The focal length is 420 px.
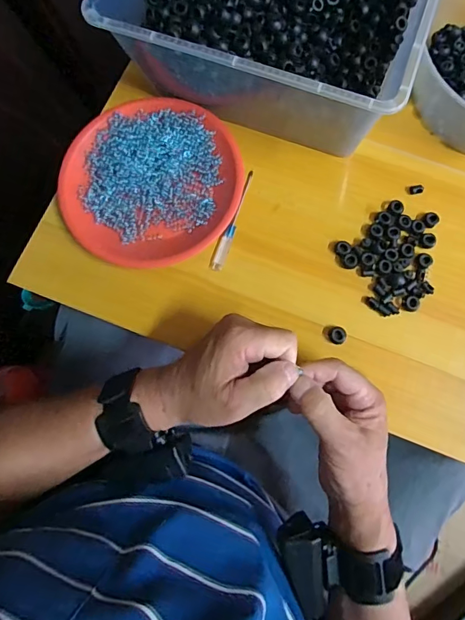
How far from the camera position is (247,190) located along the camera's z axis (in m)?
0.456

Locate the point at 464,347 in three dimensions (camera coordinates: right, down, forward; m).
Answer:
(0.241, 0.037, 0.418)

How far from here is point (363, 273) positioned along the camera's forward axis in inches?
17.11

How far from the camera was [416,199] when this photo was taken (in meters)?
0.437

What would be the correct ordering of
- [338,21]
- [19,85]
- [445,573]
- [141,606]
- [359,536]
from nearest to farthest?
[141,606] < [359,536] < [338,21] < [19,85] < [445,573]

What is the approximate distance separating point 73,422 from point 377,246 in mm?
325

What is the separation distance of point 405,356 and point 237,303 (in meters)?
0.184

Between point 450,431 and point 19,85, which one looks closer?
point 450,431

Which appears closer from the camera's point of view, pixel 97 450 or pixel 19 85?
pixel 97 450

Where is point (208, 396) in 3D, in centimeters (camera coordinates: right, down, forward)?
(-1.6, 6.2, 33.9)

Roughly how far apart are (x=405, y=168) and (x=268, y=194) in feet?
0.541

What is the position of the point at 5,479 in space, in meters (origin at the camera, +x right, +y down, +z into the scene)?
(-0.168, 0.121, 0.362)

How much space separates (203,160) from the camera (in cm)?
45.7

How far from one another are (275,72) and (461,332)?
31.7 centimetres

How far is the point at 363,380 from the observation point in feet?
1.170

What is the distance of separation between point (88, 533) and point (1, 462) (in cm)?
8.6

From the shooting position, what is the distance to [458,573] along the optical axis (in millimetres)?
638

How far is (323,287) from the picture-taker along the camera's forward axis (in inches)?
17.46

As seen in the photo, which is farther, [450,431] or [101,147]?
[101,147]

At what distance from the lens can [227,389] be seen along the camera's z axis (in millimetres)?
336

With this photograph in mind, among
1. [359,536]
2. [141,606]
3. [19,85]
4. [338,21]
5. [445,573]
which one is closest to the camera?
[141,606]

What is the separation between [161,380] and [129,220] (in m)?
0.193

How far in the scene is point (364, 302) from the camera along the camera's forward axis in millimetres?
434
